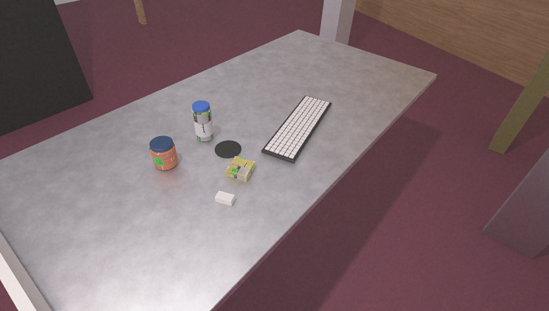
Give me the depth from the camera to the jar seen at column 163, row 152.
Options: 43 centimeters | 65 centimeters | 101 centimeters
101 centimeters
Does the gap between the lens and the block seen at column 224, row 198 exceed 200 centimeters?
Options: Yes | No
No
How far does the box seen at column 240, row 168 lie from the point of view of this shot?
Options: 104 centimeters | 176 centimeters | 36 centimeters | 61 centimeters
104 centimeters
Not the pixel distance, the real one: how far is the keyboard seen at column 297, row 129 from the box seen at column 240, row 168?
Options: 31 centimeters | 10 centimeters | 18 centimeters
31 centimeters
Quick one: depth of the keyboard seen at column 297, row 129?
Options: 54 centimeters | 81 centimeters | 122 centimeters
122 centimeters
